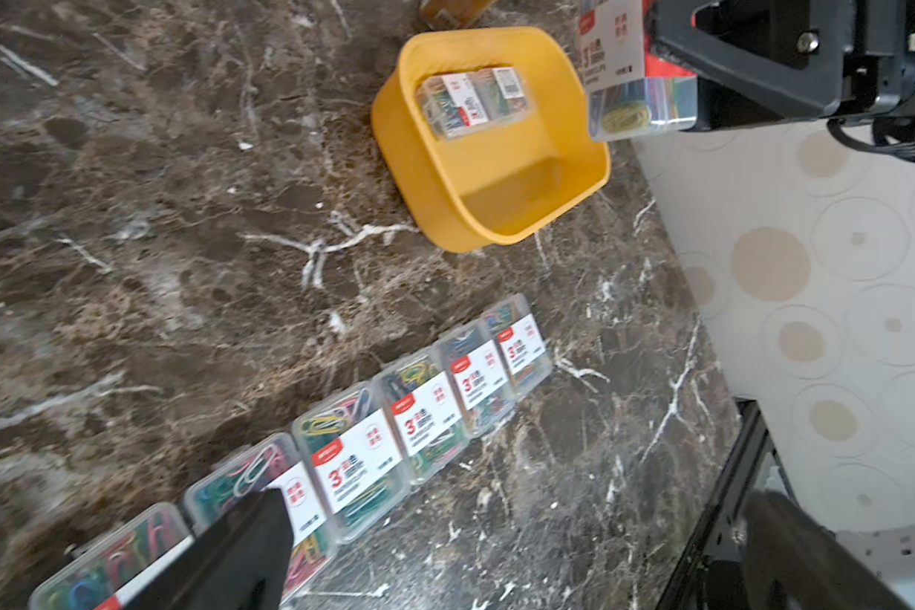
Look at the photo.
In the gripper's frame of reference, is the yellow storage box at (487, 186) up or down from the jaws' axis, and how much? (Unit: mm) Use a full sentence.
The up/down offset of the yellow storage box at (487, 186) from the tool axis, in the gripper frame, is 90 mm down.
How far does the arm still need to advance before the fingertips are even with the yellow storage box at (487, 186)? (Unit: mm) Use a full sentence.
Projected onto the approach axis, the distance from the fingertips to the yellow storage box at (487, 186) comes to 377 mm.
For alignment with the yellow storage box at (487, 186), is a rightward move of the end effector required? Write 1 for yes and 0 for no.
0
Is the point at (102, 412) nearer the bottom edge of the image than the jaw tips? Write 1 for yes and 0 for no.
0.
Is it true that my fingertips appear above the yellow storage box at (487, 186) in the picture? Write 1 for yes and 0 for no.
0.
